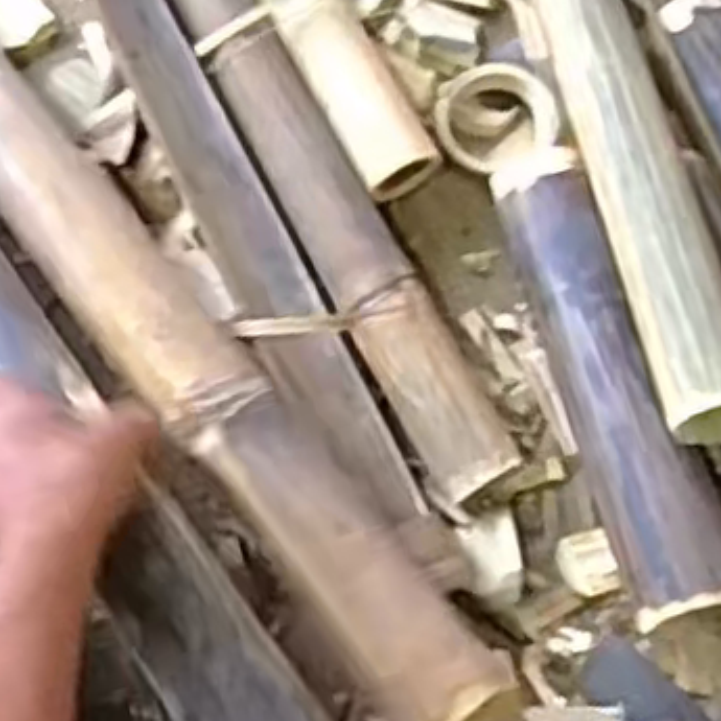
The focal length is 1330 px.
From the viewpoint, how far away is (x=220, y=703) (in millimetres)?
579

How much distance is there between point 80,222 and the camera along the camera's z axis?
679mm

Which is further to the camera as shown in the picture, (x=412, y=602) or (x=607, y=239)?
(x=607, y=239)

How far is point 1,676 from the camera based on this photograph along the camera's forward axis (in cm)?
44.1

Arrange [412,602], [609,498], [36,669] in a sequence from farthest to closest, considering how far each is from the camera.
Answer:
[609,498]
[412,602]
[36,669]

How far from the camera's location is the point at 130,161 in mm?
750

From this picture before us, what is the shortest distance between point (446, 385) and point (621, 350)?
9.1cm

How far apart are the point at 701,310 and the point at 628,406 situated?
0.060 m

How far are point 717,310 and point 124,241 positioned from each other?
0.300m

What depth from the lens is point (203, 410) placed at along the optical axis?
644mm

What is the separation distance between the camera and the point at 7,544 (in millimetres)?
508

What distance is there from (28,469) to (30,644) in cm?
10.3

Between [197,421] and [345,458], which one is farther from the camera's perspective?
[345,458]

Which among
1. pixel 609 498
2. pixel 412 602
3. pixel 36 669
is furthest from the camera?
pixel 609 498

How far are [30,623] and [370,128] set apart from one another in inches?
15.08

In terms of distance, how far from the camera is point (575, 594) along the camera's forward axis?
70.2 centimetres

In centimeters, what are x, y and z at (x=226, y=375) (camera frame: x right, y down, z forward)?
(-6.5, 0.7, 64.7)

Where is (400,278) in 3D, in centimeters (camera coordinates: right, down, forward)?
(2.1, -4.4, 71.5)

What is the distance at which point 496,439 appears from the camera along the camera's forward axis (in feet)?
2.247

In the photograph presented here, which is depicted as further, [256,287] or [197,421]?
[256,287]

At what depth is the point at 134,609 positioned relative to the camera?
1.986 ft

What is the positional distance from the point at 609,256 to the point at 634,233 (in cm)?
2.7

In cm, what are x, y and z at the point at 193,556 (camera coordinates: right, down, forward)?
(-7.6, 8.9, 60.7)
